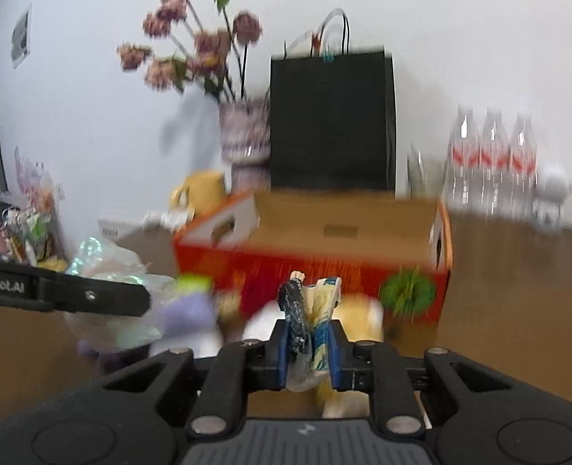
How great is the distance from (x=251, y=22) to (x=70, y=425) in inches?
26.65

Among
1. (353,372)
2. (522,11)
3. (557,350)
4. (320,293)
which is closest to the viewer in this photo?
(353,372)

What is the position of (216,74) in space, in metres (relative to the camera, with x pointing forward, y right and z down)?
(0.625, -0.148, -0.328)

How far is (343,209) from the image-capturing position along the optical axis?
0.54 m

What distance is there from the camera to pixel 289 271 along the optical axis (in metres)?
0.35

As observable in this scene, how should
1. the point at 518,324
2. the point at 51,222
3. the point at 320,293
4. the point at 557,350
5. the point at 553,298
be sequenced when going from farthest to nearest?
the point at 51,222, the point at 553,298, the point at 518,324, the point at 557,350, the point at 320,293

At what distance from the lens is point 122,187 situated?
1.18 metres

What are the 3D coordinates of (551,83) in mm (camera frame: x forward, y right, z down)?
(465, 536, -319)

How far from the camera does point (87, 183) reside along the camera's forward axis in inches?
51.32

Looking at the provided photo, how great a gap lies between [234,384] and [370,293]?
27.4cm

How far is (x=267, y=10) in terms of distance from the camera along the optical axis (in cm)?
69.1

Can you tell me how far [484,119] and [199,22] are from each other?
77.1 cm

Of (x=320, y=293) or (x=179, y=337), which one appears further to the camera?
(x=179, y=337)

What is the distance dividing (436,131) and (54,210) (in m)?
1.89

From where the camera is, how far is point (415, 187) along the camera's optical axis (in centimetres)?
64.5

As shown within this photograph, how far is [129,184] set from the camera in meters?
1.15

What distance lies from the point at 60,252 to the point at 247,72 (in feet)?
5.39

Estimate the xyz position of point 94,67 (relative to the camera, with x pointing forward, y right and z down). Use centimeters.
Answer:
(104.2, -77.3, -66.3)

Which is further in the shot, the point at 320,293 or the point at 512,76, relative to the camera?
the point at 512,76

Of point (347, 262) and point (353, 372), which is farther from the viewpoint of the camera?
point (347, 262)

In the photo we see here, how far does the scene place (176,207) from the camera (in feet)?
2.25

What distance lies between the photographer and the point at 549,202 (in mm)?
509

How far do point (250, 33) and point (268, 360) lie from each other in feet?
2.10
